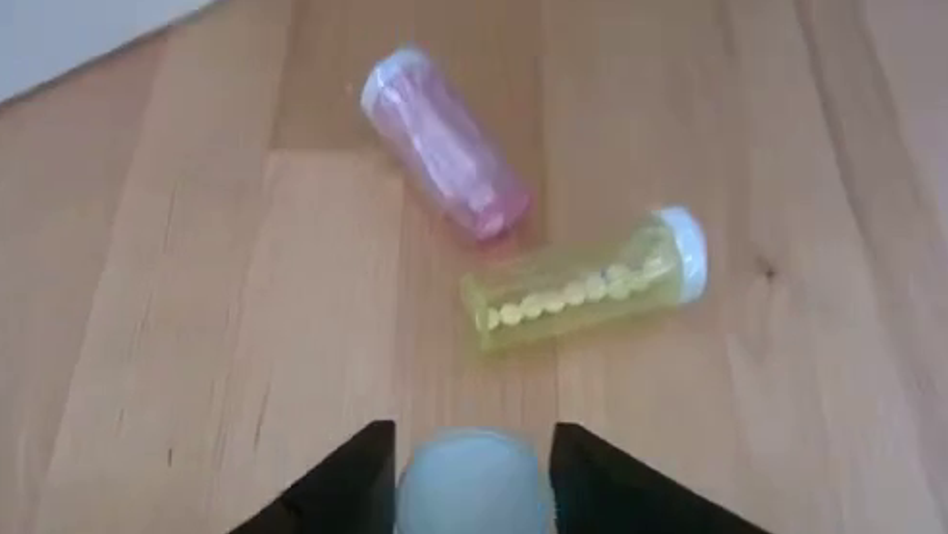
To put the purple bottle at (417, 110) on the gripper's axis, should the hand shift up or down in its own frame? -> Up
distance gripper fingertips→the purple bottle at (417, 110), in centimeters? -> Approx. 12.5 cm
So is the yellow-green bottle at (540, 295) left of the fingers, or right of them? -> Right
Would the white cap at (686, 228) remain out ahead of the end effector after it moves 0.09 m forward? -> No
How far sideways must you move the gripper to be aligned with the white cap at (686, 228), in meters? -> Right: 0.060 m
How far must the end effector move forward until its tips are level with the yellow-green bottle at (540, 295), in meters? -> Approx. 0.072 m
